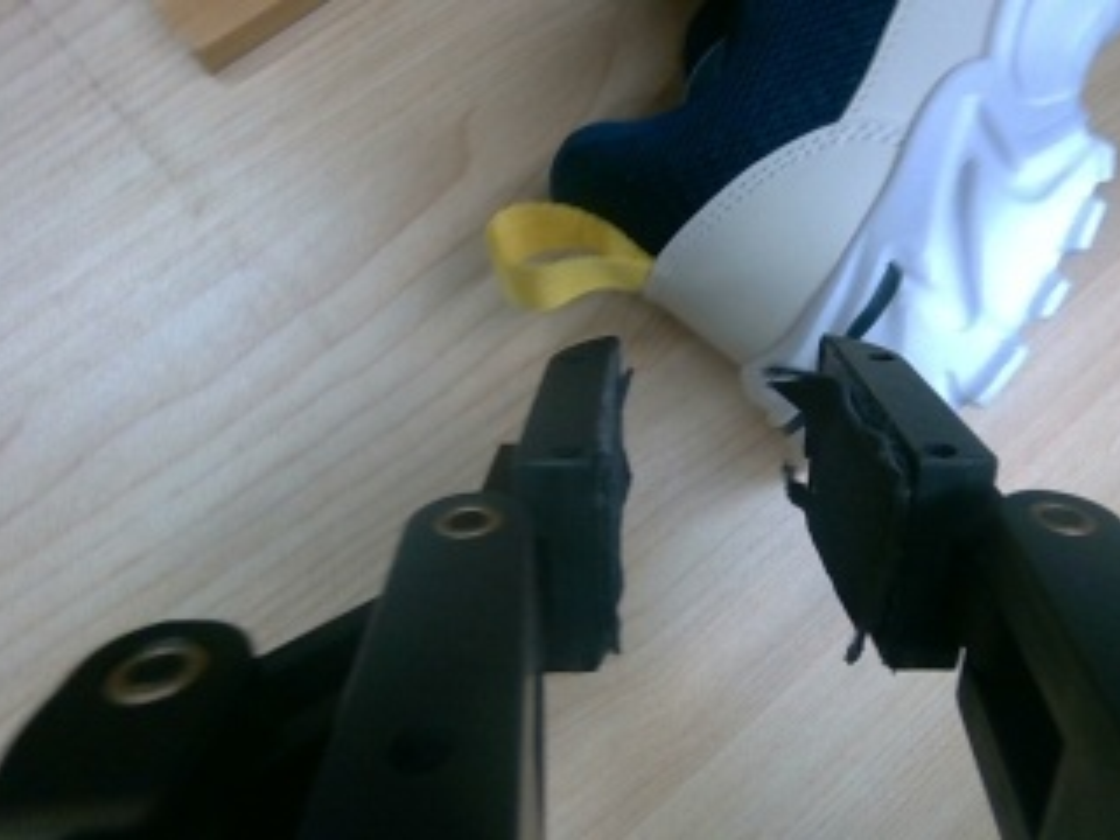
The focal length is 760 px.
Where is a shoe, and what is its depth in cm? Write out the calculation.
Position in the image: (855, 201)
Opposite edges: (505, 211), (1100, 211)
Size in pixels = 1100 - 505 = 595 px
Physical size ~ 12.2 cm
Depth = focal length * physical size / size in pixels = 760 * 12.2 / 595 = 15.6 cm
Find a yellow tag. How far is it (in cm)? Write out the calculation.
Position in the image: (561, 253)
Opposite edges: (496, 264), (629, 238)
Size in pixels = sqrt((629 - 496)**2 + (264 - 238)**2) = 136 px
Physical size ~ 3.0 cm
Depth = focal length * physical size / size in pixels = 760 * 3.0 / 136 = 16.8 cm
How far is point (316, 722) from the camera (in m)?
0.066
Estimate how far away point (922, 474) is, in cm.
8.2
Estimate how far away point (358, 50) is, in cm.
20.3
